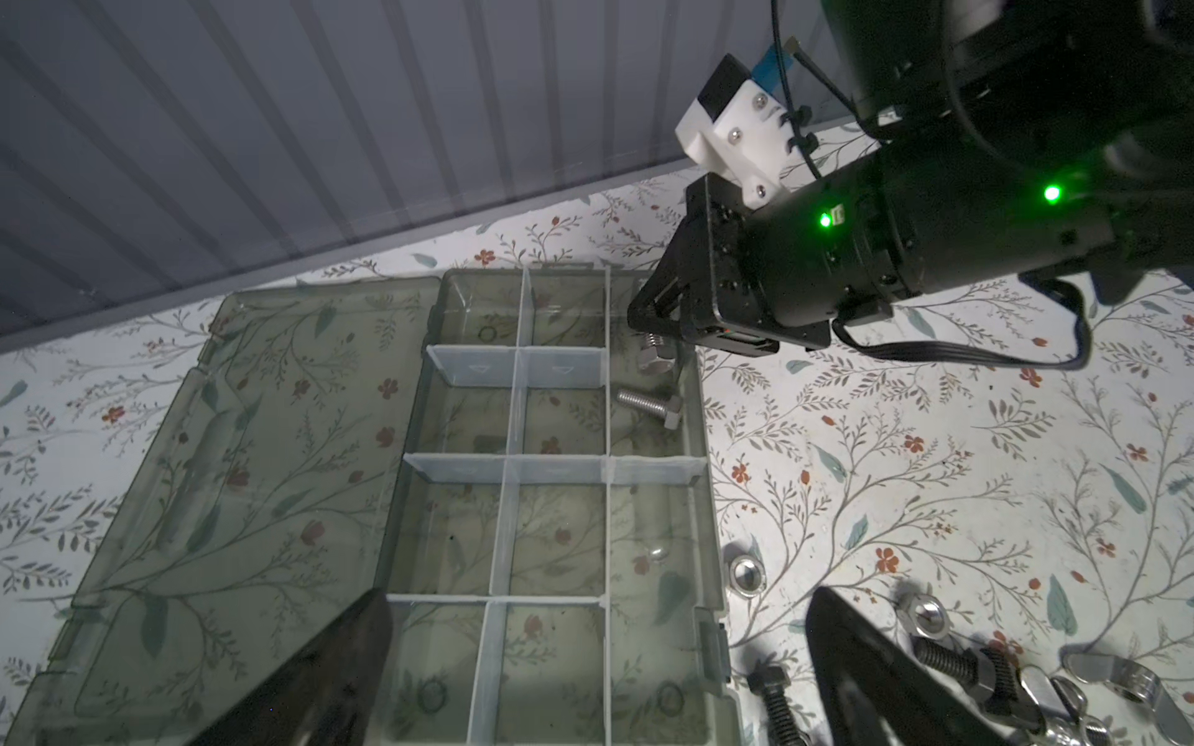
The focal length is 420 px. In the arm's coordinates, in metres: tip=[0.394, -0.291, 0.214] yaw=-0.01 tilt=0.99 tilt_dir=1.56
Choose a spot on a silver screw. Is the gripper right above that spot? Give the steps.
Silver screw: pixel (652, 352)
Going straight down, the gripper lands at: (595, 628)
Error right in the image ≈ 0.048 m
Error up in the image ≈ 0.185 m
Image right, in the arm's axes = (cos(yaw), sin(yaw)) = (cos(-0.01), sin(-0.01)) = (1.000, -0.010)
Image up, in the arm's axes = (-sin(yaw), cos(yaw)) = (0.010, 1.000)
Move = error right · image right + error up · image up = 0.048 · (1.000, -0.010) + 0.185 · (0.010, 1.000) = (0.050, 0.185) m
Goal = tip + move = (0.394, -0.291) + (0.050, 0.185) = (0.444, -0.106) m
Distance to move = √(0.050² + 0.185²) = 0.192 m
Lined up (within 0.02 m)? 0.192 ≥ 0.02, so no
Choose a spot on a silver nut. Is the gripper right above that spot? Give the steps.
Silver nut: pixel (747, 574)
Going straight down, the gripper lands at: (595, 628)
Error right in the image ≈ 0.102 m
Error up in the image ≈ 0.029 m
Image right, in the arm's axes = (cos(yaw), sin(yaw)) = (cos(-0.01), sin(-0.01)) = (1.000, -0.010)
Image up, in the arm's axes = (-sin(yaw), cos(yaw)) = (0.010, 1.000)
Move = error right · image right + error up · image up = 0.102 · (1.000, -0.010) + 0.029 · (0.010, 1.000) = (0.102, 0.028) m
Goal = tip + move = (0.394, -0.291) + (0.102, 0.028) = (0.496, -0.263) m
Distance to move = √(0.102² + 0.028²) = 0.106 m
Lined up (within 0.02 m)? 0.106 ≥ 0.02, so no
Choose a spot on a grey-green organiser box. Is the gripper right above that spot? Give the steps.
Grey-green organiser box: pixel (708, 516)
Going straight down, the gripper lands at: (595, 628)
Error right in the image ≈ 0.072 m
Error up in the image ≈ 0.057 m
Image right, in the arm's axes = (cos(yaw), sin(yaw)) = (cos(-0.01), sin(-0.01)) = (1.000, -0.010)
Image up, in the arm's axes = (-sin(yaw), cos(yaw)) = (0.010, 1.000)
Move = error right · image right + error up · image up = 0.072 · (1.000, -0.010) + 0.057 · (0.010, 1.000) = (0.073, 0.056) m
Goal = tip + move = (0.394, -0.291) + (0.073, 0.056) = (0.467, -0.235) m
Distance to move = √(0.073² + 0.056²) = 0.092 m
Lined up (within 0.02 m)? 0.092 ≥ 0.02, so no
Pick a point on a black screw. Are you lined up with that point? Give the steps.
Black screw: pixel (772, 694)
Going straight down, the gripper lands at: (595, 628)
Error right in the image ≈ 0.100 m
Error up in the image ≈ -0.031 m
Image right, in the arm's axes = (cos(yaw), sin(yaw)) = (cos(-0.01), sin(-0.01)) = (1.000, -0.010)
Image up, in the arm's axes = (-sin(yaw), cos(yaw)) = (0.010, 1.000)
Move = error right · image right + error up · image up = 0.100 · (1.000, -0.010) + (-0.031) · (0.010, 1.000) = (0.100, -0.032) m
Goal = tip + move = (0.394, -0.291) + (0.100, -0.032) = (0.494, -0.323) m
Distance to move = √(0.100² + (-0.032)²) = 0.105 m
Lined up (within 0.02 m)? 0.105 ≥ 0.02, so no
